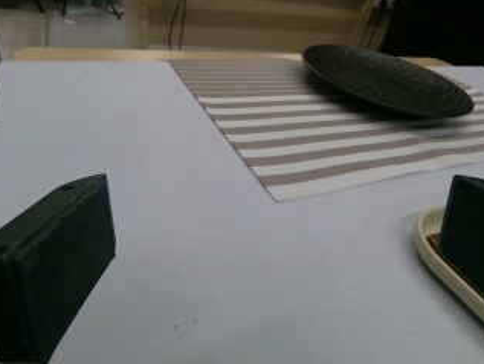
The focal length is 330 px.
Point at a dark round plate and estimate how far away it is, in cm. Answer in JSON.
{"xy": [390, 83], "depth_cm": 43.7}
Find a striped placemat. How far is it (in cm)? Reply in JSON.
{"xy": [321, 146], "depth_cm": 28.5}
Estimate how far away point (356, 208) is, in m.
0.227
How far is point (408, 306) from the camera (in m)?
0.170
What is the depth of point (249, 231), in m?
0.193
